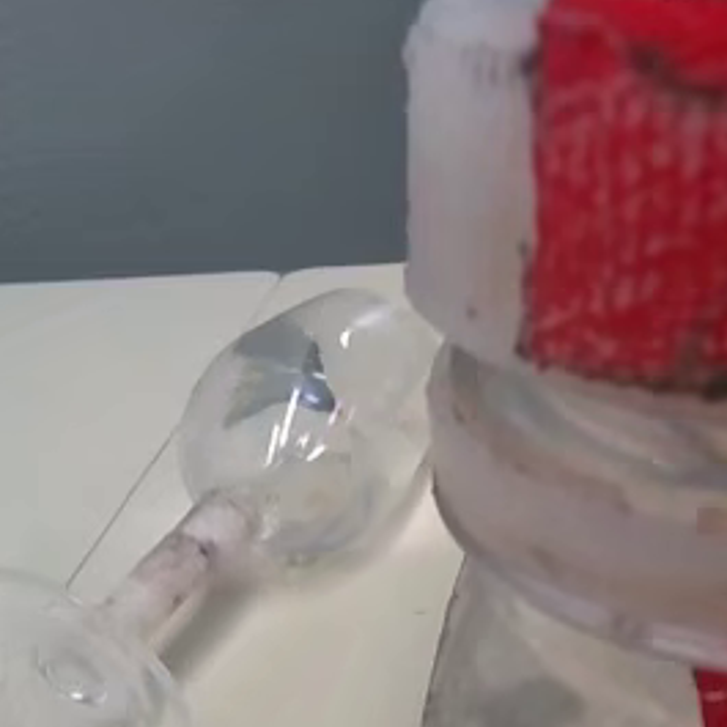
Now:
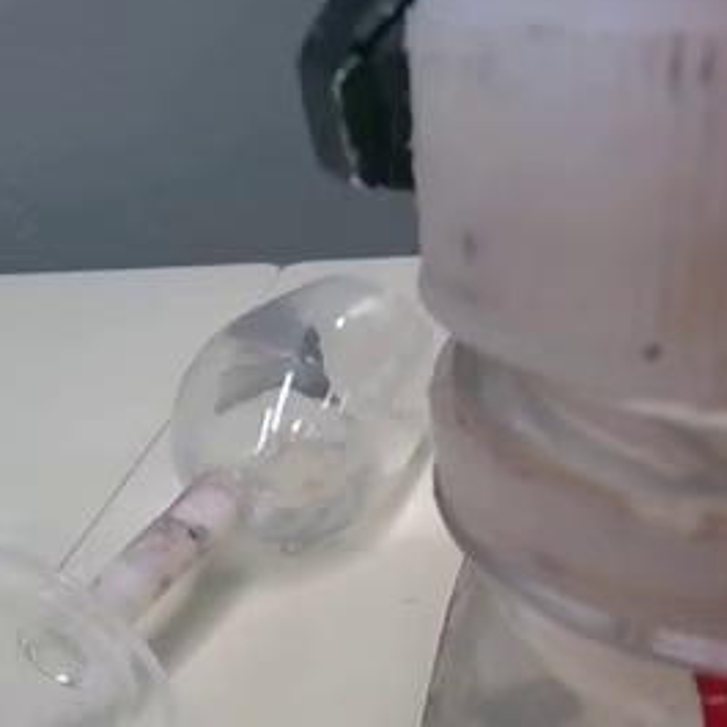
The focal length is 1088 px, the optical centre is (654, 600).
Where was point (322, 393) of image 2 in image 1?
[328, 408]
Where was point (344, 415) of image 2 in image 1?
[350, 429]
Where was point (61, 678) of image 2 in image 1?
[76, 695]
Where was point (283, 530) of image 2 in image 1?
[292, 544]
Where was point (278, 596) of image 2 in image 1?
[287, 609]
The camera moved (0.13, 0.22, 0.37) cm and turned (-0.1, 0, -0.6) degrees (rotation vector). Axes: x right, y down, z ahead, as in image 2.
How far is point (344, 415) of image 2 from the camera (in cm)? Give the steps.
In image 1: (350, 429)
Lens distortion: small
Without the rotation = (350, 429) rotated by (0.1, 0, 0.6) degrees = (352, 424)
Disparity in y = 424 - 415 = 9 px, too small to triangulate
Depth ≈ 36.5 cm
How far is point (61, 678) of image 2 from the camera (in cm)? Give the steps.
In image 1: (76, 695)
Lens distortion: too large to triangulate
Depth ≈ 26.9 cm
